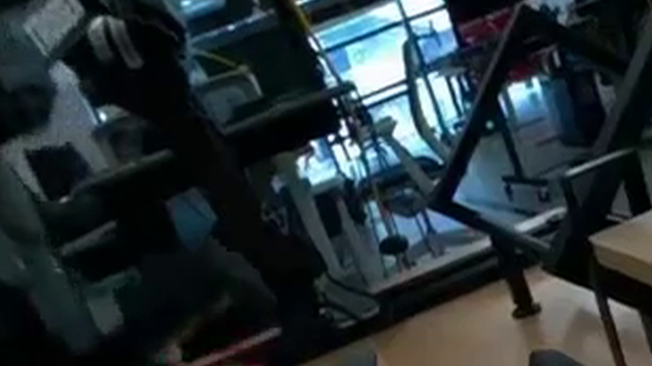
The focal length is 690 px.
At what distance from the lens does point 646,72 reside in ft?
1.134

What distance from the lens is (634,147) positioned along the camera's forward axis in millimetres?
342

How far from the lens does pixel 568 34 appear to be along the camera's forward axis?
0.621 meters

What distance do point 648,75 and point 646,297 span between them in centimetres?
11.5

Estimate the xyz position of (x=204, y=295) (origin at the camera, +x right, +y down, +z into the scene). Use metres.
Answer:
(-0.051, 0.048, 0.295)

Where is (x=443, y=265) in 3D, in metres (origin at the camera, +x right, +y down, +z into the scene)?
(0.144, 0.101, 0.827)

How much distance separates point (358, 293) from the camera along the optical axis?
2.609 feet

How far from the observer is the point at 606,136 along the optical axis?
34.9cm

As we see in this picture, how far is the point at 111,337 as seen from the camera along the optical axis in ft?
0.903

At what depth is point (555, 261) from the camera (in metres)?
0.346

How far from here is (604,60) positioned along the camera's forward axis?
60.9cm

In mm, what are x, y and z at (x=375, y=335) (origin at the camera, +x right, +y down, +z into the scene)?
(55, 168, 742)

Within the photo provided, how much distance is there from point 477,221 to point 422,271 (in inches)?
9.53

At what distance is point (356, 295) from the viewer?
0.787m

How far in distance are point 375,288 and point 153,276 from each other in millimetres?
556
